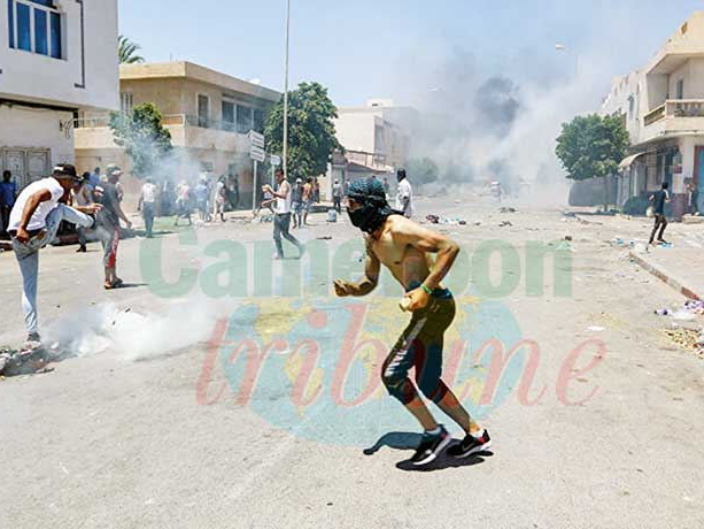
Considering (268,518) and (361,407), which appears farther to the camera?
(361,407)

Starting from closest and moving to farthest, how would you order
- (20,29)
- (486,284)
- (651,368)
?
1. (651,368)
2. (486,284)
3. (20,29)

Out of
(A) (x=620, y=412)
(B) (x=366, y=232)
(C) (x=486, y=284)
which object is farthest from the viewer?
(C) (x=486, y=284)

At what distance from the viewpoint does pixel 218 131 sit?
35.0 meters

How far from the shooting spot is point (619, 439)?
435 centimetres

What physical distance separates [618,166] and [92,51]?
29114 mm

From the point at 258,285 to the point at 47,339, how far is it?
154 inches

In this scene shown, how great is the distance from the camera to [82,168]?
3240cm

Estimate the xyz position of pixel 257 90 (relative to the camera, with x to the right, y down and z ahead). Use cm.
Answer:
(-481, -890, 3923)

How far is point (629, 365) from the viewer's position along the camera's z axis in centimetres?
623

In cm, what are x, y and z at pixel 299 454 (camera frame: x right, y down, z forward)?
(-28, 101, 408)

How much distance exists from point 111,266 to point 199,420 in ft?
19.4

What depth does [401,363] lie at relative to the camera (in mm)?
3850

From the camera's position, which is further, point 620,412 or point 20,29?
point 20,29

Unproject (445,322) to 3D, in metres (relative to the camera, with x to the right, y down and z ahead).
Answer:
(0.48, 0.30, 3.90)

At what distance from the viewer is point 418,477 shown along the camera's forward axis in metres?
3.77

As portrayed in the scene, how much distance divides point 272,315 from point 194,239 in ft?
38.1

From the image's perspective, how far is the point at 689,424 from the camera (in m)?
4.68

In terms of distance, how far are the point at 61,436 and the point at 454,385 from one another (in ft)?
8.56

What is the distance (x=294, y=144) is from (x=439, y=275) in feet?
115

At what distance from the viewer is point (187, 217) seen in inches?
1103

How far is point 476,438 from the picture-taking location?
4.03 metres

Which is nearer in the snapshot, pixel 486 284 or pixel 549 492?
pixel 549 492
